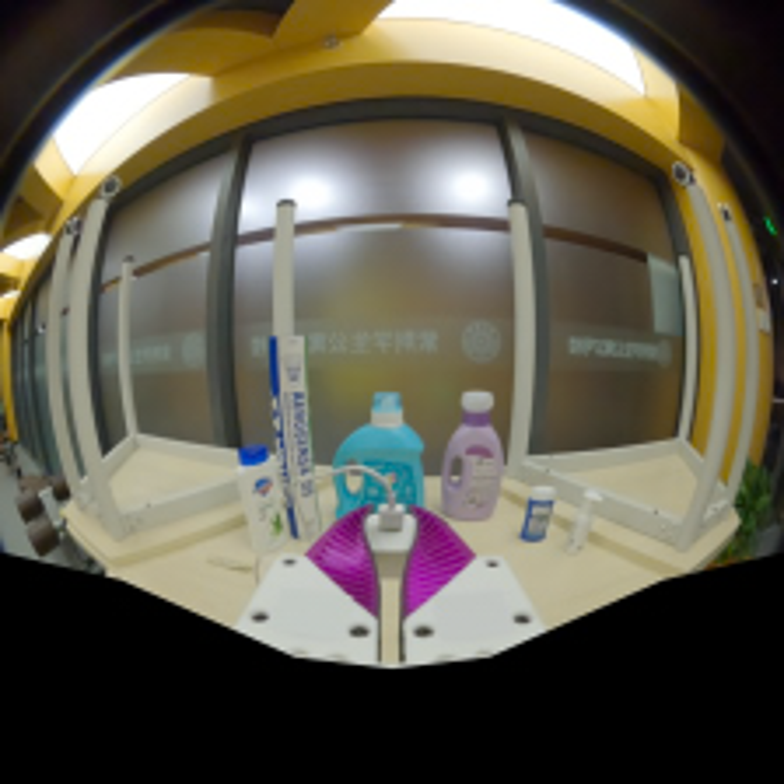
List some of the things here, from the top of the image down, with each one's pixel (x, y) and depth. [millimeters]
blue and white box: [288, 372]; 482 mm
blue detergent bottle: [386, 446]; 548 mm
white bottle with blue cap: [260, 488]; 471 mm
purple detergent bottle: [474, 495]; 590 mm
small white tube: [582, 523]; 429 mm

